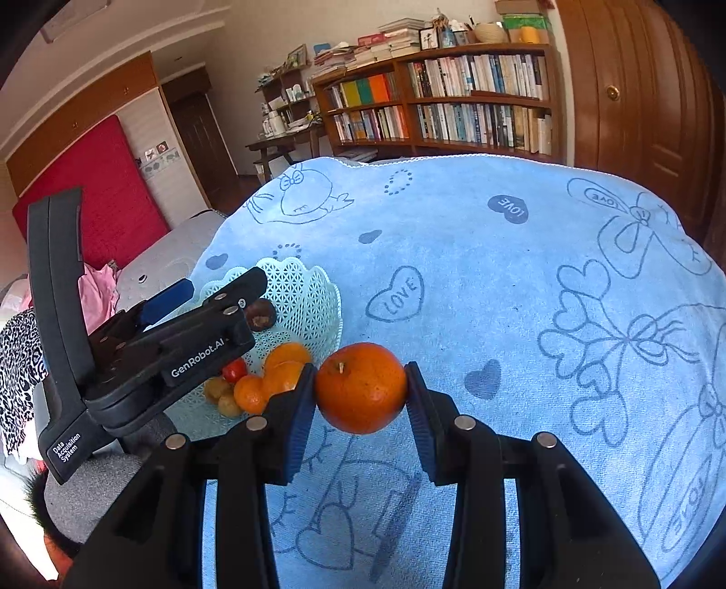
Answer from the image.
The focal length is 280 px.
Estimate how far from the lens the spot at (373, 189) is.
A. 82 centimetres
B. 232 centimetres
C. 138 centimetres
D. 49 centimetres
D

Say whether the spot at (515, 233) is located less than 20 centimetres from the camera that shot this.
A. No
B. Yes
A

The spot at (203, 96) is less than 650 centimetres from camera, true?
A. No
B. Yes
B

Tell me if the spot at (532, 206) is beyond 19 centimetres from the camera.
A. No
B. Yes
B

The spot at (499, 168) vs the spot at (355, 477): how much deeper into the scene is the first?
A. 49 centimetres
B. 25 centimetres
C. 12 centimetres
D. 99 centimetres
B

